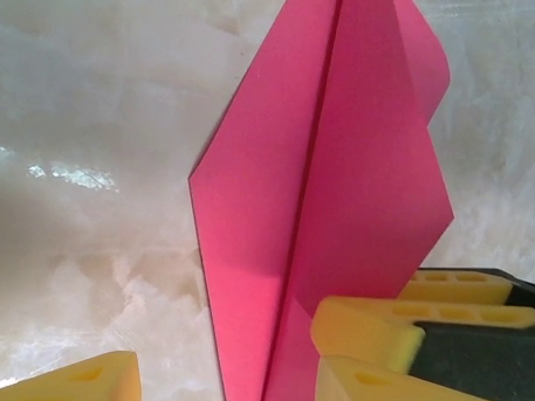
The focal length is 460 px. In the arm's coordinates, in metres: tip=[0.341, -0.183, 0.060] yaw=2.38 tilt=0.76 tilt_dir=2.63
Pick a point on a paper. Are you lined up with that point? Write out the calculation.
Paper: at (320, 198)
Where the gripper would land if lowered vertically: (113, 295)
Offset right in the picture ≈ 0.073 m
Offset up in the picture ≈ 0.017 m
Picture right, in the arm's axes = (cos(yaw), sin(yaw)) = (cos(2.38), sin(2.38)) = (-0.724, 0.690)
Picture up, in the arm's axes = (-sin(yaw), cos(yaw)) = (-0.690, -0.724)
Move = offset right × picture right + offset up × picture up = 0.073 × (-0.724, 0.690) + 0.017 × (-0.690, -0.724) = (-0.065, 0.038) m
Goal = tip + move = (0.341, -0.183) + (-0.065, 0.038) = (0.276, -0.145) m
Distance to move = √((-0.065)² + 0.038²) = 0.075 m
Lined up (within 0.02 m)? 0.075 ≥ 0.02, so no
